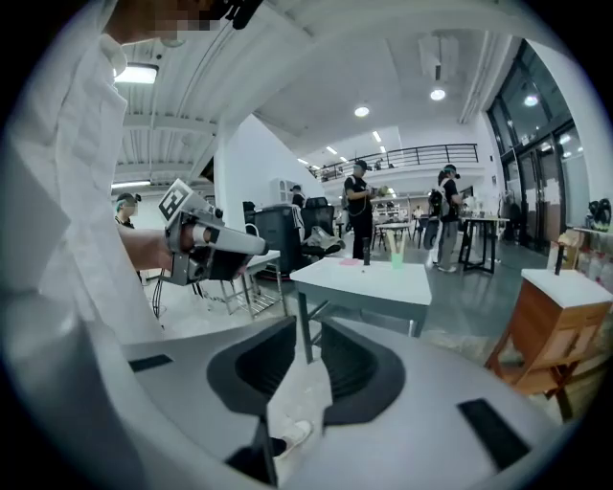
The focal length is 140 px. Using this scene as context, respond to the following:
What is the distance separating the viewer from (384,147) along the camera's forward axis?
260.36 inches

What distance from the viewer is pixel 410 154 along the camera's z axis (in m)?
4.822

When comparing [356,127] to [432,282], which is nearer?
[432,282]

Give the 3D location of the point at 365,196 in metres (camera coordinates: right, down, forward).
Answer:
(0.821, -0.722, 1.968)

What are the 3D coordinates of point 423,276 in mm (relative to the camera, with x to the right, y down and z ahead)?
(591, 155, 623)

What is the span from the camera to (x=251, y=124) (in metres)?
2.596

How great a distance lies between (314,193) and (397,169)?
12.275ft

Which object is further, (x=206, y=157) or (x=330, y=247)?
(x=206, y=157)

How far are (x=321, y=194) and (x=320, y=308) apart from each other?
4.762m

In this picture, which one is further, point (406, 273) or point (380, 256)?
point (380, 256)

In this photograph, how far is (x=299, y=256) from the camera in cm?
208.2

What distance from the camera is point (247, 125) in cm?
251.5

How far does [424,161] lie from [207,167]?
7.540 meters

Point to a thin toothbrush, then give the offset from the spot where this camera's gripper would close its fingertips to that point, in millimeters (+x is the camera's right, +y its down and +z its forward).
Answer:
(393, 243), offset (488, -67, 652)

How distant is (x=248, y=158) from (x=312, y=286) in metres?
3.056

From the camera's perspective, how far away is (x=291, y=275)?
33.59 inches

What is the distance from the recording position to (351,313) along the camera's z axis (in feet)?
3.252

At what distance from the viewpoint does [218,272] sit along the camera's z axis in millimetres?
212
